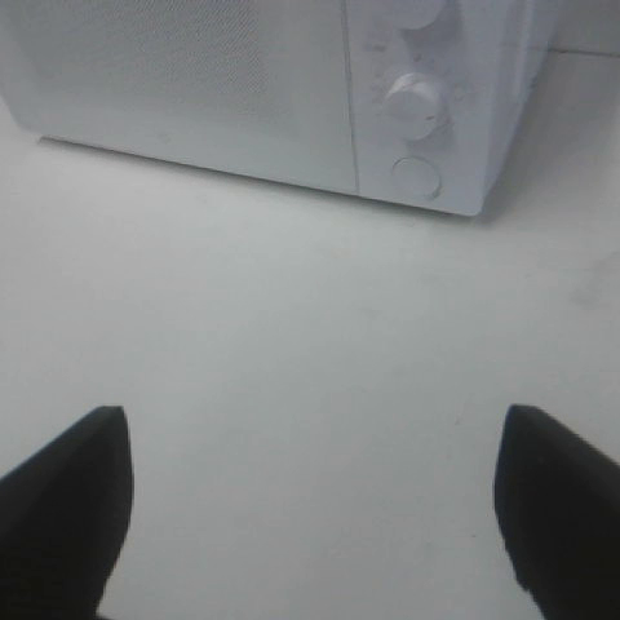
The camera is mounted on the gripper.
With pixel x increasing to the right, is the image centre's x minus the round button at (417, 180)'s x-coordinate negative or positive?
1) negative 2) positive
1
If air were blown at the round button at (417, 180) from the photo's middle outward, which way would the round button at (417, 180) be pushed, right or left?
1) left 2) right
2
